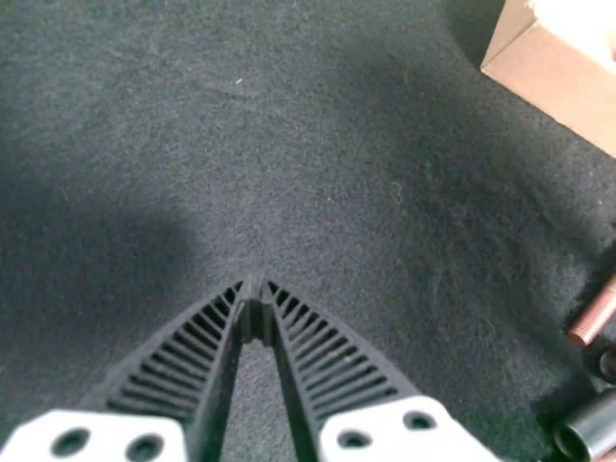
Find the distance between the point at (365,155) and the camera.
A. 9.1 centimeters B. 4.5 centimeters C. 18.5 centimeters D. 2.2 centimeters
C. 18.5 centimeters
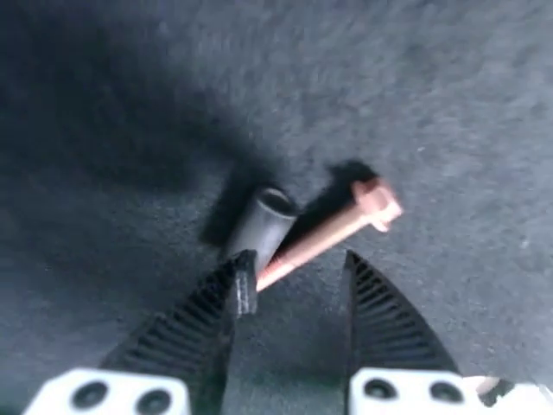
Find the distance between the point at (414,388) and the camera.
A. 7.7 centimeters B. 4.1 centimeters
A. 7.7 centimeters
